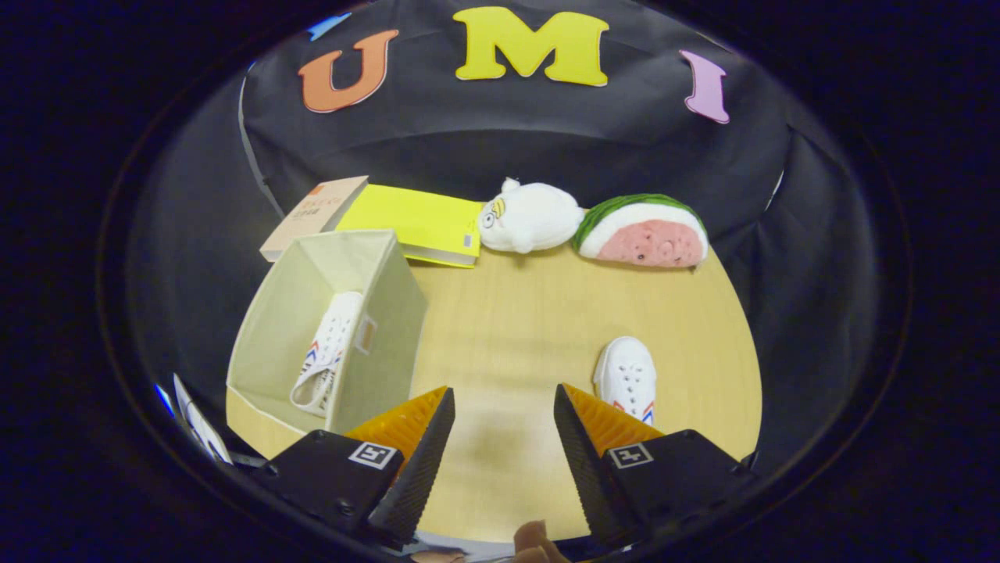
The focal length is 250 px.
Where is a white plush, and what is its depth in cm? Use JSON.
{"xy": [533, 216], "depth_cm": 40.7}
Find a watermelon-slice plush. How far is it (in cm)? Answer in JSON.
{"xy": [641, 229], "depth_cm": 38.3}
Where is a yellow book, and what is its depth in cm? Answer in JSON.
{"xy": [432, 220], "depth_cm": 44.2}
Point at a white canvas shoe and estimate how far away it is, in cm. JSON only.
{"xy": [626, 372], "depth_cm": 29.0}
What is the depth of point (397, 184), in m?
0.614
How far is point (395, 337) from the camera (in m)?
0.286
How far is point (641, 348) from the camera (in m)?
0.315
